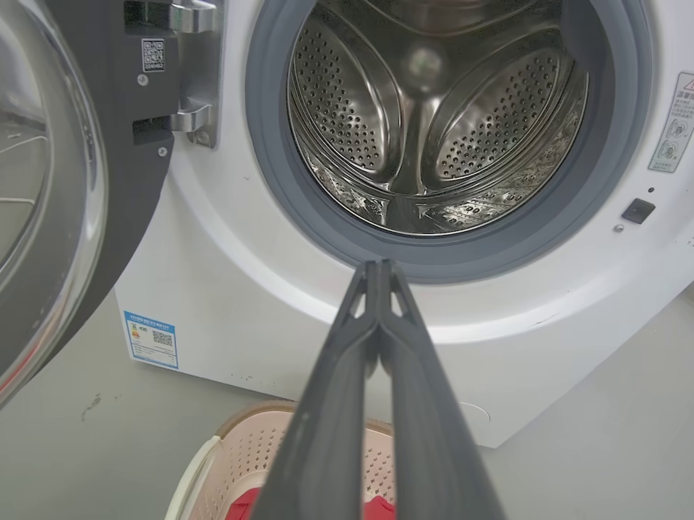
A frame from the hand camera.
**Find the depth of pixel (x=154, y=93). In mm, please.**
260

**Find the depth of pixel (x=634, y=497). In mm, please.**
580

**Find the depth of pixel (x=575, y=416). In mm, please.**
692

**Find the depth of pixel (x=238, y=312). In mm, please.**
454

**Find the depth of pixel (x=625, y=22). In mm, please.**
222

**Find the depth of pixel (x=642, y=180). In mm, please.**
290

